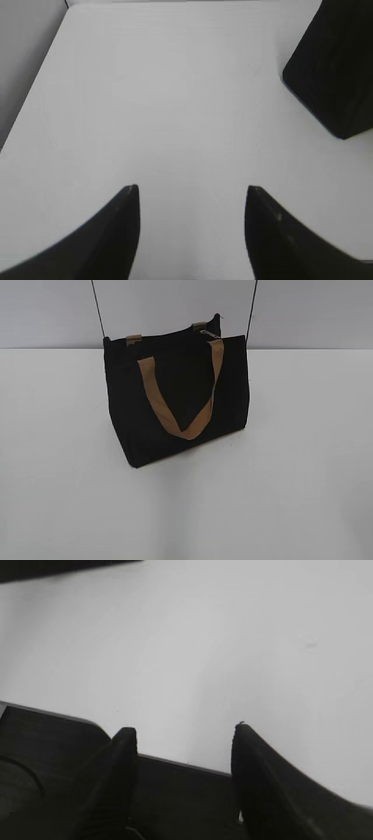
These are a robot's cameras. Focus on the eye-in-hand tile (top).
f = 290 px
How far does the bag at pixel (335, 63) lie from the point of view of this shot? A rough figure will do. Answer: about 399 mm
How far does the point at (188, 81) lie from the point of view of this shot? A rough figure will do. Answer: about 513 mm
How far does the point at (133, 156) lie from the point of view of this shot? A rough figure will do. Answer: about 418 mm
